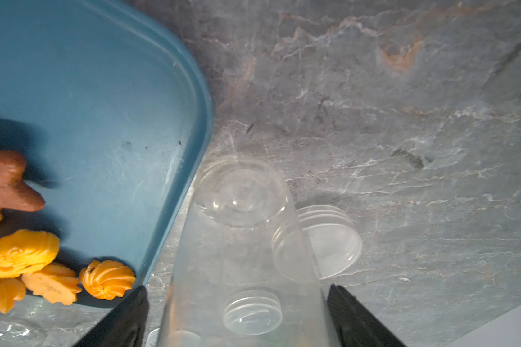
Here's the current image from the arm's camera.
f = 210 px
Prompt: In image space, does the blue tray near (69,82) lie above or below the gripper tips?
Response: Above.

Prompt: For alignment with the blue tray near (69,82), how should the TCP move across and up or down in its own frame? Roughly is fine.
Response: Left 8 cm; up 8 cm.

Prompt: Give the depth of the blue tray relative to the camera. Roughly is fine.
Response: 10 cm.

